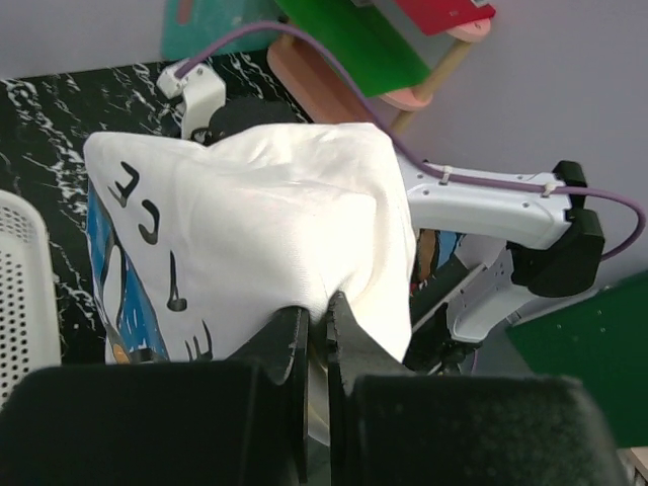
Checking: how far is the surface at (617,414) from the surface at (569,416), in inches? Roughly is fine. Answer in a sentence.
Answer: A string stretched from the surface at (617,414) to the surface at (569,416) would measure 38in.
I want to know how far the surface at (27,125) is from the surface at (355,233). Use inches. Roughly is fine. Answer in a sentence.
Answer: Measured point to point, the surface at (27,125) and the surface at (355,233) are 27in apart.
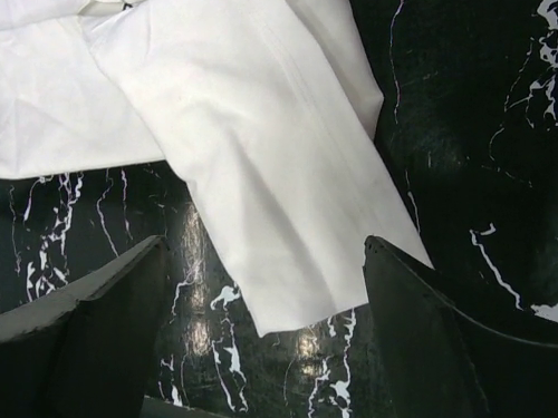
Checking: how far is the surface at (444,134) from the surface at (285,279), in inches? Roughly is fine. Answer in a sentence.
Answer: A string stretched from the surface at (444,134) to the surface at (285,279) would measure 4in.
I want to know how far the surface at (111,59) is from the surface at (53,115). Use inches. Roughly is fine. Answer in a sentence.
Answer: Measured point to point, the surface at (111,59) and the surface at (53,115) are 4in apart.
